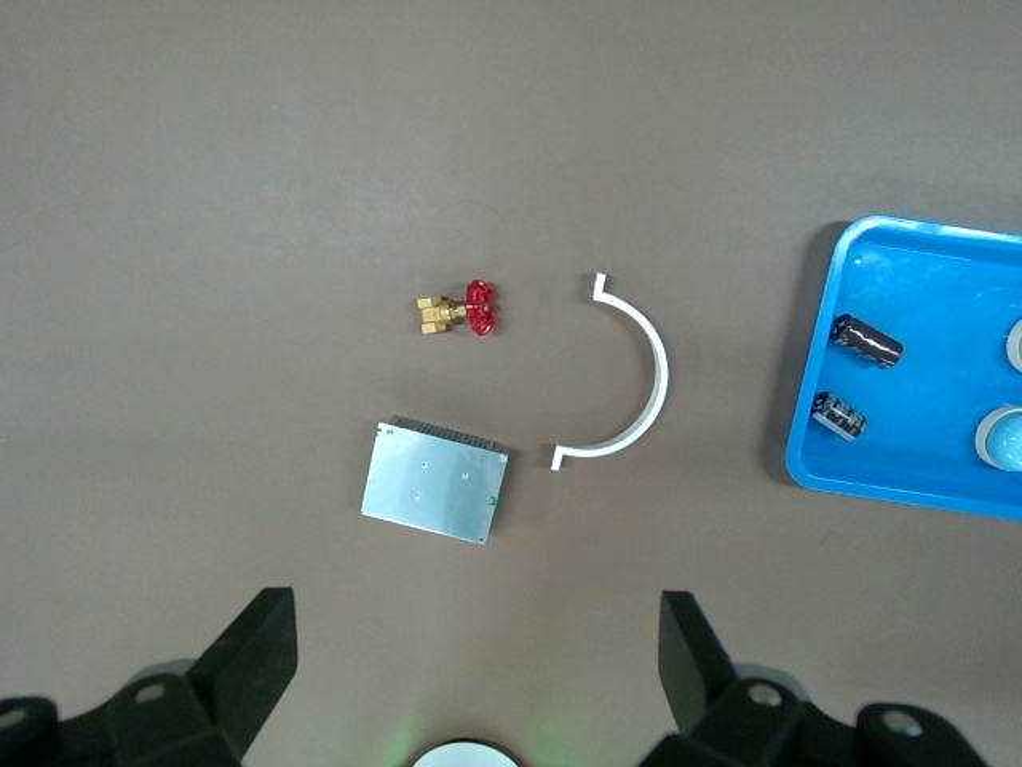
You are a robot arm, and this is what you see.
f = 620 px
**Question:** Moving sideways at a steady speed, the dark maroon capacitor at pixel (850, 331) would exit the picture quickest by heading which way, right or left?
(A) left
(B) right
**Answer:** (B) right

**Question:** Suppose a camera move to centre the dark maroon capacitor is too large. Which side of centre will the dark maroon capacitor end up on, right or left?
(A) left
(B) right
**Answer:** (A) left

